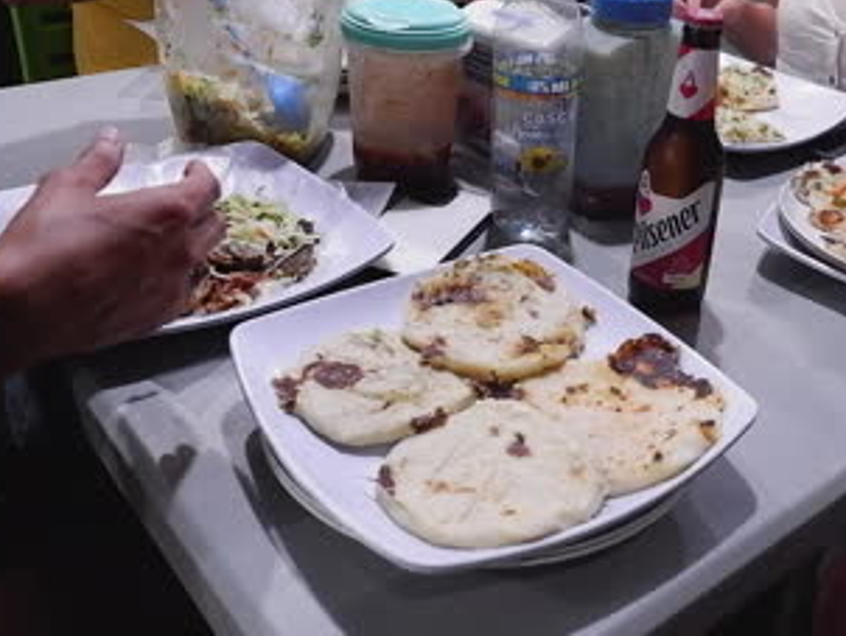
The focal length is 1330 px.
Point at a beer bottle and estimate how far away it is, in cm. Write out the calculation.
Position in the image: (682, 180)
Edge pixels: (662, 312), (704, 12)
Apparent size = sqrt((704 - 662)**2 + (312 - 12)**2) = 303 px
Actual size ~ 20.1 cm
Distance = focal length * actual size / apparent size = 1330 * 20.1 / 303 = 88.2 cm
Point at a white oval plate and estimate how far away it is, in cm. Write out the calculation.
Position in the image: (359, 466)
Edge pixels: (253, 410), (752, 421)
Apparent size = sqrt((752 - 253)**2 + (421 - 410)**2) = 499 px
Actual size ~ 29.2 cm
Distance = focal length * actual size / apparent size = 1330 * 29.2 / 499 = 77.8 cm
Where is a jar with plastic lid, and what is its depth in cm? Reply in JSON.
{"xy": [623, 85], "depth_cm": 98.1}
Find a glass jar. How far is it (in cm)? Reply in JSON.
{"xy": [250, 35], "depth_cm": 106.8}
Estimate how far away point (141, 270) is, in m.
0.795
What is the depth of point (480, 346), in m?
0.833
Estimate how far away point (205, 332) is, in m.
0.881
